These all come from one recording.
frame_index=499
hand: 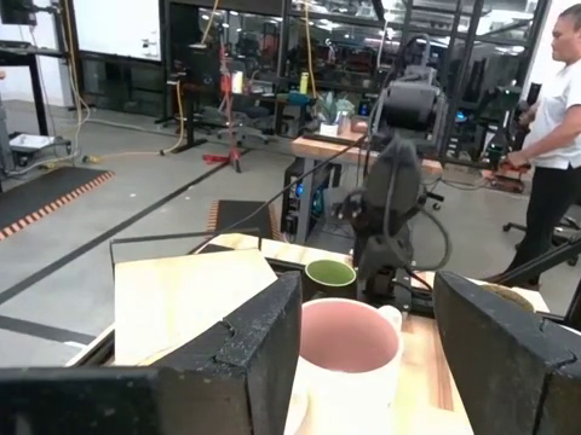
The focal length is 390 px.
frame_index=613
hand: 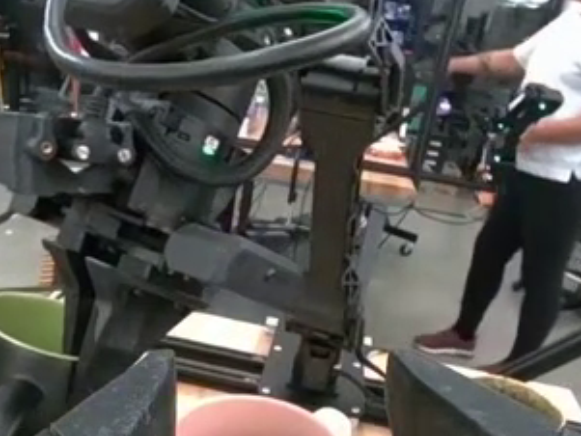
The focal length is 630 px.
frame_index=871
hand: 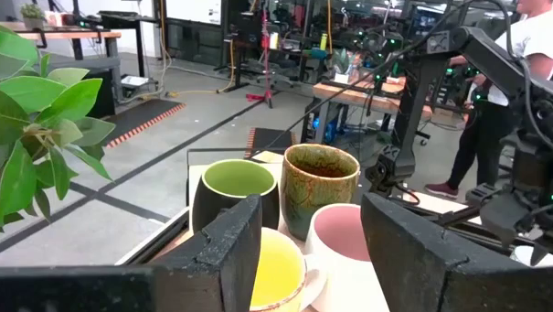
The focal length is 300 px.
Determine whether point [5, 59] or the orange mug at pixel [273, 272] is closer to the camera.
Point [5, 59]
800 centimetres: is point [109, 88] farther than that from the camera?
No
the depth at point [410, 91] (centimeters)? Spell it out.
Sixty-one centimetres
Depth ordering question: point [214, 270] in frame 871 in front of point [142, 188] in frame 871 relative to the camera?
Yes
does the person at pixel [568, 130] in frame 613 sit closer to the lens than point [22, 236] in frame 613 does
Yes
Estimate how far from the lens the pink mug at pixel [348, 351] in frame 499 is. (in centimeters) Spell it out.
Thirty-five centimetres
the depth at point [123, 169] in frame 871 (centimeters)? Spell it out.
Two hundred sixty-four centimetres
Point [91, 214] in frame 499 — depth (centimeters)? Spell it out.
Three hundred thirty-four centimetres
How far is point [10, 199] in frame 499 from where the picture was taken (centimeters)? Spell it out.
Three hundred forty-nine centimetres
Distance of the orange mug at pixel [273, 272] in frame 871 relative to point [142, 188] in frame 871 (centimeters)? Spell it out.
Two hundred forty-six centimetres
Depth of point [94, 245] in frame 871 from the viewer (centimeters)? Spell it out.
One hundred eighty-three centimetres
